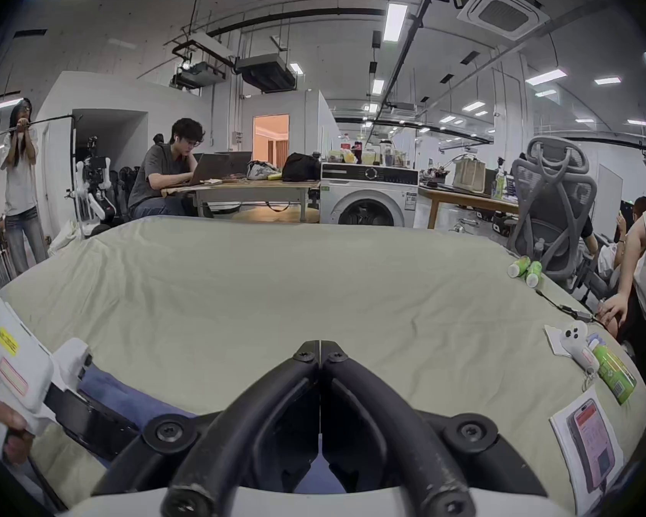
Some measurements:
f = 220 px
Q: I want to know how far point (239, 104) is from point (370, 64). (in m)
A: 4.579 metres
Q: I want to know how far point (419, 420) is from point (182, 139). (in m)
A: 1.695 metres
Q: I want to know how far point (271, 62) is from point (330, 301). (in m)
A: 5.525 metres
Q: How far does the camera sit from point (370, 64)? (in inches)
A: 208.5 inches
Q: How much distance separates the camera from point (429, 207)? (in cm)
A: 128.6 centimetres
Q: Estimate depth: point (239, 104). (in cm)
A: 495.5 centimetres
